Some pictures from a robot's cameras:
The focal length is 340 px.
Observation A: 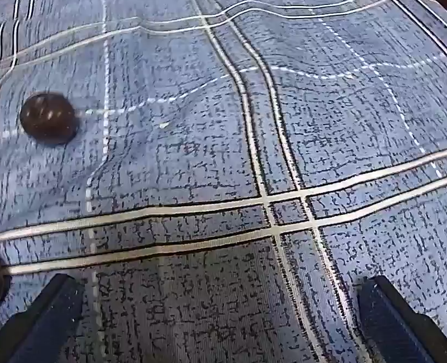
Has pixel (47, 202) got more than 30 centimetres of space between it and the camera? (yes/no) no
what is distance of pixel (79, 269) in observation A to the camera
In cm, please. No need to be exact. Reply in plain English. About 11 centimetres.
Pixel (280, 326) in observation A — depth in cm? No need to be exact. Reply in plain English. 11 centimetres, roughly.
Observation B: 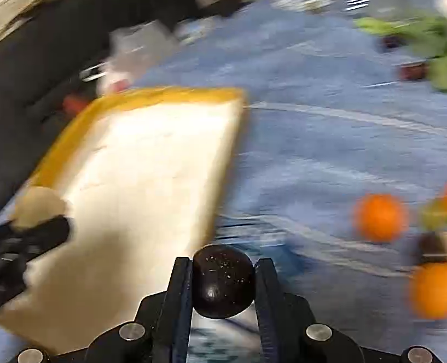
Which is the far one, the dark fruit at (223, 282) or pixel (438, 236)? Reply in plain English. My answer is pixel (438, 236).
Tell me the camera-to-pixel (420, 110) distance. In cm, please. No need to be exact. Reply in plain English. Somewhere near 30 centimetres.
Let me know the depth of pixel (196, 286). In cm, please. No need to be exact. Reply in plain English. About 11 centimetres from the camera.
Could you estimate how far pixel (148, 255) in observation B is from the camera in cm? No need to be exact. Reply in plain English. Roughly 27 centimetres.
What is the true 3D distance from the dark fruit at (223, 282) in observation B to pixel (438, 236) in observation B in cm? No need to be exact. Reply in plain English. Straight line: 17 centimetres.
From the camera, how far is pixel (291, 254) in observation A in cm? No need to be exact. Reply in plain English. 12 centimetres or so.
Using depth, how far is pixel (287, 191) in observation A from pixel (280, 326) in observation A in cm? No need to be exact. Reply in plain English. Roughly 5 centimetres.
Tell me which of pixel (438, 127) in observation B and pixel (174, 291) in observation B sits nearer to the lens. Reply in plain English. Pixel (174, 291) in observation B sits closer.
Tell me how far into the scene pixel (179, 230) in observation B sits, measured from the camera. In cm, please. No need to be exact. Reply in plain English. Somewhere near 28 centimetres.
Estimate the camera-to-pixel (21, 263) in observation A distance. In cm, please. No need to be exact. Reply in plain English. About 11 centimetres.
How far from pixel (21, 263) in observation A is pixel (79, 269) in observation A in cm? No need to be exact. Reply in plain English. Just about 3 centimetres.
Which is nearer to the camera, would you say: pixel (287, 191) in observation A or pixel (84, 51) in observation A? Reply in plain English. Pixel (287, 191) in observation A is closer.
